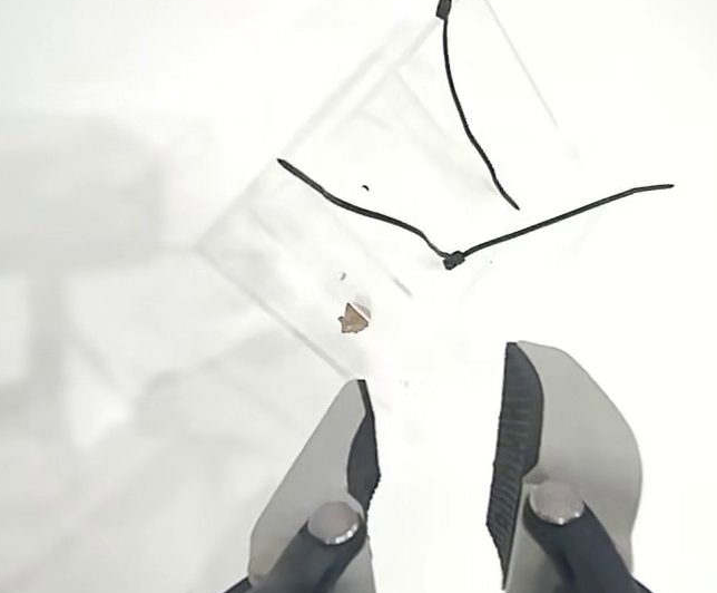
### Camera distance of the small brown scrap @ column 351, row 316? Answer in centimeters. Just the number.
20.8

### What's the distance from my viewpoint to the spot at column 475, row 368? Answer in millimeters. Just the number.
241

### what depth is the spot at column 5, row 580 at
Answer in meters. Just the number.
0.156

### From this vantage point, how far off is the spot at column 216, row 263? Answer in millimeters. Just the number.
185

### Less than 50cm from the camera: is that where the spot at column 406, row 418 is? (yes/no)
yes

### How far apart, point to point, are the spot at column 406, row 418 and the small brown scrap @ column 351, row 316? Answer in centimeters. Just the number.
5.0

